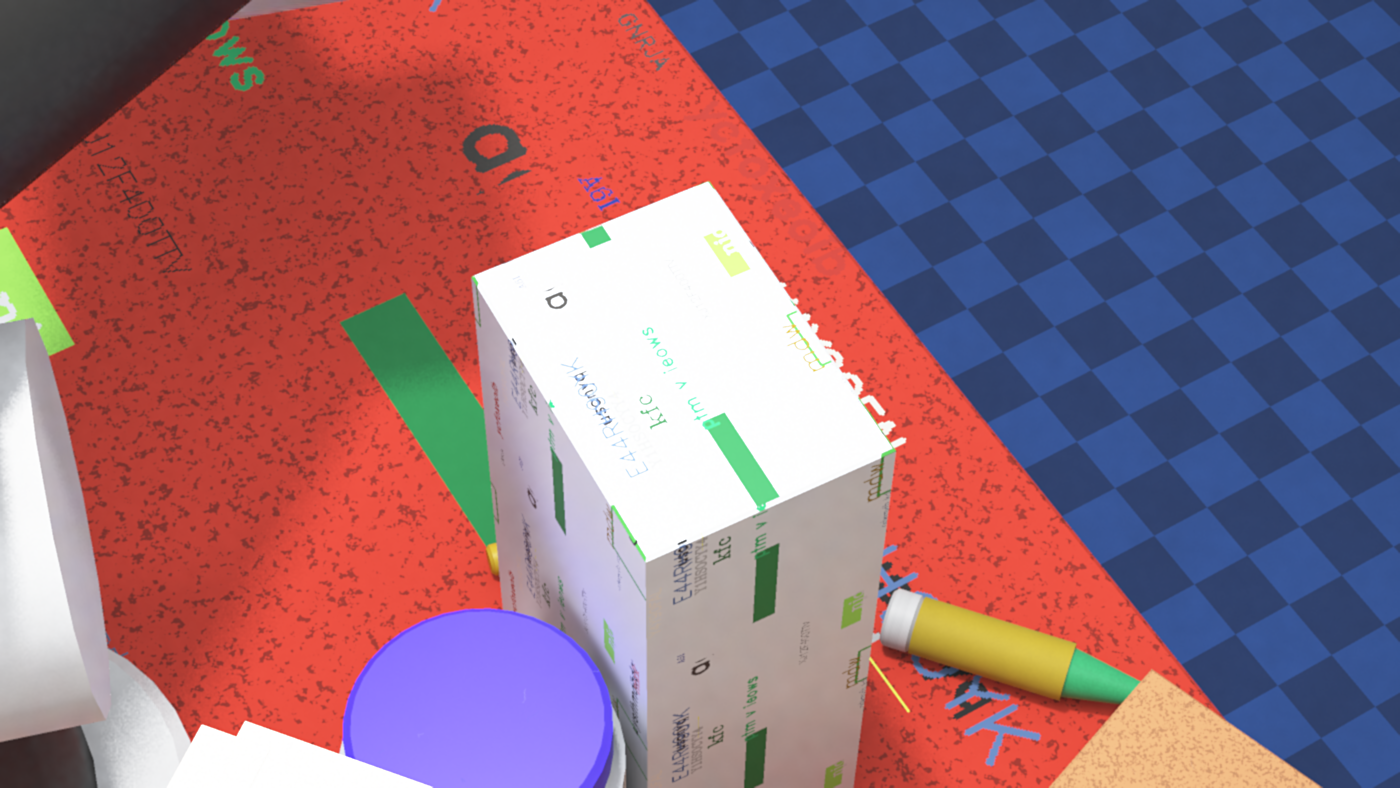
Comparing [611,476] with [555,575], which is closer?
[611,476]

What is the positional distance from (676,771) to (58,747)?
0.149m

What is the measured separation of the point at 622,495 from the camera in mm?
577

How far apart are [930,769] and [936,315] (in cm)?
95.8

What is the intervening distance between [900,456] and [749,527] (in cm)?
21.7

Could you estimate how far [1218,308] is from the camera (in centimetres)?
167.8

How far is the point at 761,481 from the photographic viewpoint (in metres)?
0.579

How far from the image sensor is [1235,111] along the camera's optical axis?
177.4 cm

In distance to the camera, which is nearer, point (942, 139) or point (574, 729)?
point (574, 729)

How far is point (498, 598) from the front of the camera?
0.760 metres

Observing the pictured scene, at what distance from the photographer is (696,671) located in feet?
2.030

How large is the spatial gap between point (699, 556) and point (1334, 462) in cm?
110.2

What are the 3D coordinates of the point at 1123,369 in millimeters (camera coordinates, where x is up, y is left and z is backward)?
(15, -262, -1650)

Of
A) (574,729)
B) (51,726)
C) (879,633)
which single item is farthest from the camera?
(879,633)

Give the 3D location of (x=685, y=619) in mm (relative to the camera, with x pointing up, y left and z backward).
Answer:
(-50, 3, -597)

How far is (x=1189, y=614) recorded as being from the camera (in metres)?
1.548

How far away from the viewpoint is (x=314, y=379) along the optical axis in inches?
31.65
